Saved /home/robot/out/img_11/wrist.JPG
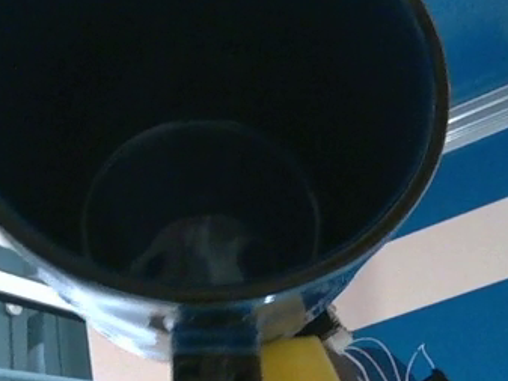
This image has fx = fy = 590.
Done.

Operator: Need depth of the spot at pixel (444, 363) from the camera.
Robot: 74.8 cm
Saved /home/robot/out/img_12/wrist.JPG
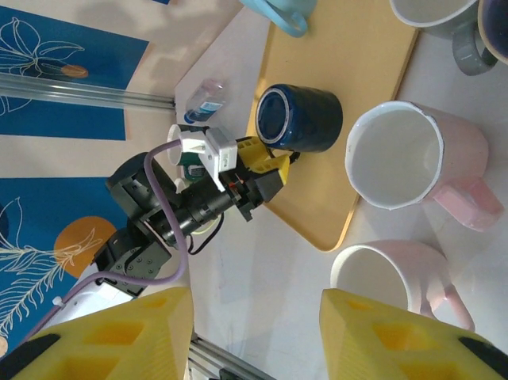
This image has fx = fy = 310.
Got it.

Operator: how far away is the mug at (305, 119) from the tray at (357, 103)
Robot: 7.2 cm
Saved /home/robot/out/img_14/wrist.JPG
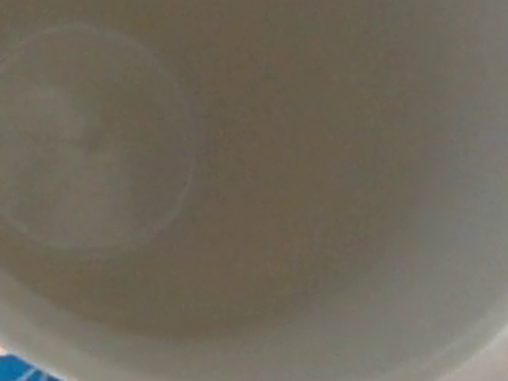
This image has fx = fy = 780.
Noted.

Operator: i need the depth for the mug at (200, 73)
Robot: 14.0 cm
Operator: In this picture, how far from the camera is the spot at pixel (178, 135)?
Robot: 14.4 cm
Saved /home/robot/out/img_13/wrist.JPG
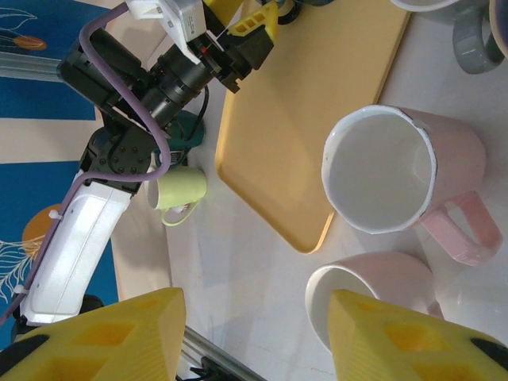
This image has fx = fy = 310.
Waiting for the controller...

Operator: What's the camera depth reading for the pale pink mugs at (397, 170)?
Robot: 27.9 cm
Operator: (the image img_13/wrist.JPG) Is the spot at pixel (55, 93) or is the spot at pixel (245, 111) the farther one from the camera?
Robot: The spot at pixel (55, 93)
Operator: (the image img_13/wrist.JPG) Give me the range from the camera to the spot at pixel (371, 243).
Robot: 33.3 cm
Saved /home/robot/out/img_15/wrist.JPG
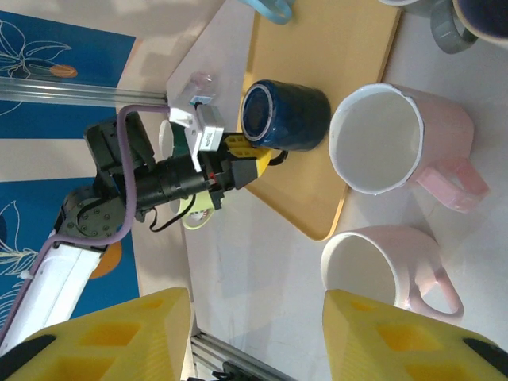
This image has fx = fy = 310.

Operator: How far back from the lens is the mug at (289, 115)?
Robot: 37.2 cm
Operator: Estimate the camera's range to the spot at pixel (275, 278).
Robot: 53.9 cm
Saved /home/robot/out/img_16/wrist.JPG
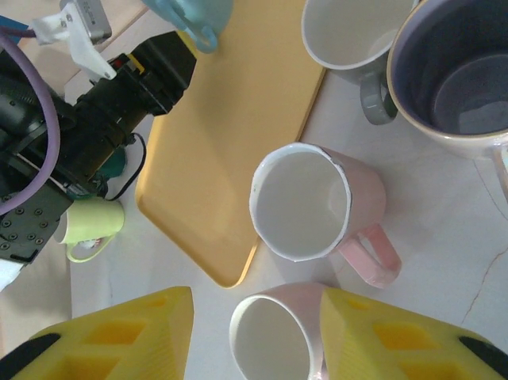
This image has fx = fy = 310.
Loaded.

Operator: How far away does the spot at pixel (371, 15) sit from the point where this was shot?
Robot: 25.9 cm
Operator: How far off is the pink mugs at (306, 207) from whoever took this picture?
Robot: 29.1 cm
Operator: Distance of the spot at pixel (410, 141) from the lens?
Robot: 27.4 cm
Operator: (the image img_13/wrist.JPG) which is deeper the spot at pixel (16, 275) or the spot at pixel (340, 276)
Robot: The spot at pixel (16, 275)
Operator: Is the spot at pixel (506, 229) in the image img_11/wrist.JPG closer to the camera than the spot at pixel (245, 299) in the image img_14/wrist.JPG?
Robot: Nope
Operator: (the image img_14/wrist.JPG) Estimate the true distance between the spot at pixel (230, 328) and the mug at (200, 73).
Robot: 5.7 cm
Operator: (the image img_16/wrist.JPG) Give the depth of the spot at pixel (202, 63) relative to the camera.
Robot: 44.9 cm
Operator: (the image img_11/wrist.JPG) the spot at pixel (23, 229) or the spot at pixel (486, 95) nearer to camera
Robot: The spot at pixel (23, 229)
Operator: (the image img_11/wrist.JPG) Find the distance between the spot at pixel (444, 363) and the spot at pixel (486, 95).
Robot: 37.7 cm
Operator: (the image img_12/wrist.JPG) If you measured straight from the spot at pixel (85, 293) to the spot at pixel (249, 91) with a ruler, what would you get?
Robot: 43.1 cm
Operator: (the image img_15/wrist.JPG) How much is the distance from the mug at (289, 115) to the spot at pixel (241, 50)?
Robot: 27.0 cm
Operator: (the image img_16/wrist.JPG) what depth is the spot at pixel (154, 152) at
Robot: 51.9 cm
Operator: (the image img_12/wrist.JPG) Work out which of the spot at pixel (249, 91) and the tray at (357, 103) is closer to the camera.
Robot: The tray at (357, 103)
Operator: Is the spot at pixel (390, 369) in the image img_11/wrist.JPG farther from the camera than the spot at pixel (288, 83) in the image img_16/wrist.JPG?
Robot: Yep
